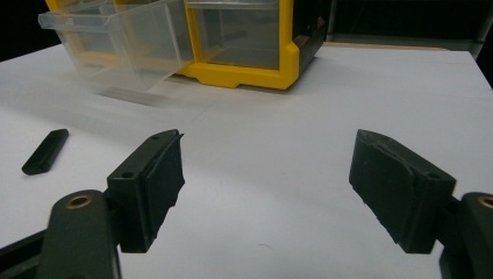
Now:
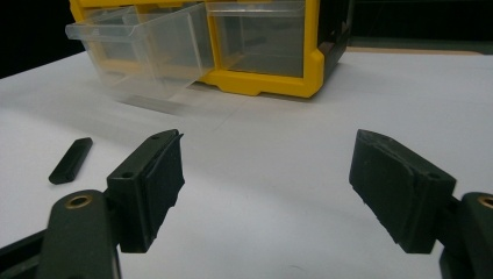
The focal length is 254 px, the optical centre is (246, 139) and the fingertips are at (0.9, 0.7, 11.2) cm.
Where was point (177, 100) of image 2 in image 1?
[156, 92]
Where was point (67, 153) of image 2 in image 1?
[41, 144]
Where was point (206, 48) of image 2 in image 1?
[185, 40]
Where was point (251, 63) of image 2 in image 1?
[231, 56]
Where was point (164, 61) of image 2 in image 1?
[143, 53]
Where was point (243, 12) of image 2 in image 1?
[220, 4]
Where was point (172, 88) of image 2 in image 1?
[151, 81]
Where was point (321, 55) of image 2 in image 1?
[296, 47]
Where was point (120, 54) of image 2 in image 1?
[98, 45]
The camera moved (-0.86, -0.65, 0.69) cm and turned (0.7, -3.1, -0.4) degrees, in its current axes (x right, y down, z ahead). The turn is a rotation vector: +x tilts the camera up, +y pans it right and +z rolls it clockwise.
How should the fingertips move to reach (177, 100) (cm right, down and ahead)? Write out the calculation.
In image 1: (156, 92)
Lens distortion: small
Without the rotation = (156, 92) rotated by (-0.7, 3.1, 0.4) degrees = (172, 95)
Shift in x = 172 - 177 = -5 px, too small to triangulate
Depth ≈ 33.0 cm
Right of the camera = (x - centre x) * depth / focal length = (177 - 246) * 33.0 / 254 = -9.0 cm
Down from the camera = (y - centre y) * depth / focal length = (100 - 139) * 33.0 / 254 = -5.1 cm
From the fingertips = (right, down, depth) - fingertips = (-9.0, -5.1, 33.0) - (0.9, 0.7, 11.2) = (-9.9, -5.8, 21.8) cm
Is that point where the fingertips would close? no
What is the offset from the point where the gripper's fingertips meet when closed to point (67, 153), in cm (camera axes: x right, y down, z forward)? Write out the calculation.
In image 1: (41, 144)
Lens distortion: small
Without the rotation = (41, 144) rotated by (-0.7, 3.1, 0.4) degrees = (63, 146)
Shift in y = 146 - 153 = -7 px, too small to triangulate
Depth ≈ 23.8 cm
Right of the camera ≈ -17.0 cm
Down from the camera ≈ 1.4 cm
From the fingertips = (right, down, depth) - fingertips = (-17.0, 1.4, 23.8) - (0.9, 0.7, 11.2) = (-17.9, 0.7, 12.6) cm
Is that point where the fingertips would close? no
